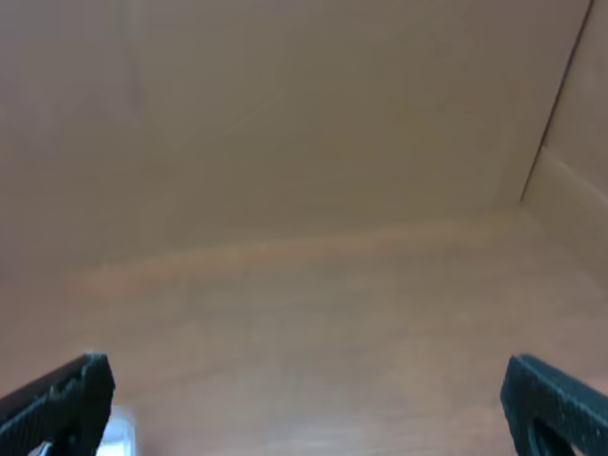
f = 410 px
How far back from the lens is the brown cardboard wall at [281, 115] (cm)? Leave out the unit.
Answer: 62.9
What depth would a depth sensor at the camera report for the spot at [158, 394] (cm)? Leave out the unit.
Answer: 53.0
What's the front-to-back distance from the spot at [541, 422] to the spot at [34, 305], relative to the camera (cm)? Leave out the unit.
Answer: 57.7
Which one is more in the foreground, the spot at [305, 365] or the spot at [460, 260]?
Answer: spot at [305, 365]
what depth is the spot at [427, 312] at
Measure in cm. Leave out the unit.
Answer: 61.0
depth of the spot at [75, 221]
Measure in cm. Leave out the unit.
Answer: 68.8
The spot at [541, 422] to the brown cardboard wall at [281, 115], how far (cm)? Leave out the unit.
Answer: 59.3
